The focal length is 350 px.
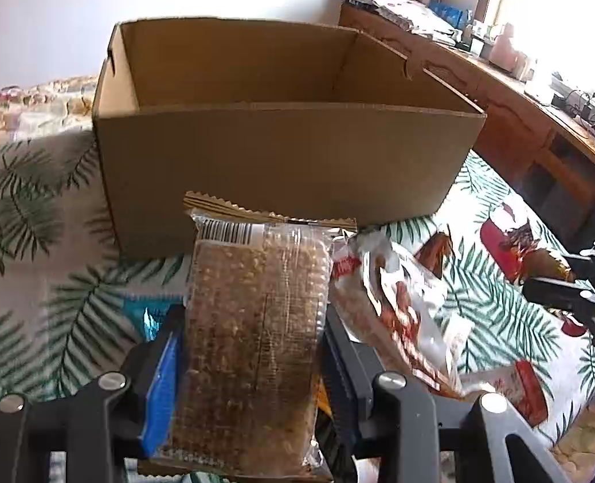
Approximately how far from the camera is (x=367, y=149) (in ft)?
0.78

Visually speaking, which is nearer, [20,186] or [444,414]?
[444,414]

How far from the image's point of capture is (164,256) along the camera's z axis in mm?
245

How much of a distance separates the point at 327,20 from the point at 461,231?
2125 mm

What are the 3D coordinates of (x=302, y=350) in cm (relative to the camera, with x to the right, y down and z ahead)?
(0.2, 3.2, 10.1)

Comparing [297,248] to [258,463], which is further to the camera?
[297,248]

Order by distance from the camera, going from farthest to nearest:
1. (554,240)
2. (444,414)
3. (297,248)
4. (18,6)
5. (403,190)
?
(18,6)
(554,240)
(403,190)
(297,248)
(444,414)

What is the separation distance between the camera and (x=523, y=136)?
112.6 cm

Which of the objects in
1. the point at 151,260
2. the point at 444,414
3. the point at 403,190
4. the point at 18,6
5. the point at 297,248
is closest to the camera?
the point at 444,414

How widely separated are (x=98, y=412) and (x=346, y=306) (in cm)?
18.9

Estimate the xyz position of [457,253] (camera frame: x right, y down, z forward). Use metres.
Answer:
(0.157, 0.013, 0.319)

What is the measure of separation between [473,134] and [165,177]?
0.834 ft

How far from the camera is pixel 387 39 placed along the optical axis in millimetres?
1650

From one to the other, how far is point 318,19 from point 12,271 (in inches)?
88.98

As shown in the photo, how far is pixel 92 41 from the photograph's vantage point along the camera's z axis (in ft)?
4.73

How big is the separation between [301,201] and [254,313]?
16.1 cm

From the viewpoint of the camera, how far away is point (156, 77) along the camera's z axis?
0.34m

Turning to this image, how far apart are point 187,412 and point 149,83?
37.1 centimetres

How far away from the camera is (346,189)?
0.862 feet

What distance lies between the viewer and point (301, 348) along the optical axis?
10.1 centimetres

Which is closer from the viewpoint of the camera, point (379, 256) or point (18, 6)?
point (379, 256)

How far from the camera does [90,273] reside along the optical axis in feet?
0.73

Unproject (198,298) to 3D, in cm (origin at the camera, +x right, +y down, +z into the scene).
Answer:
(-2.9, 1.7, 9.9)
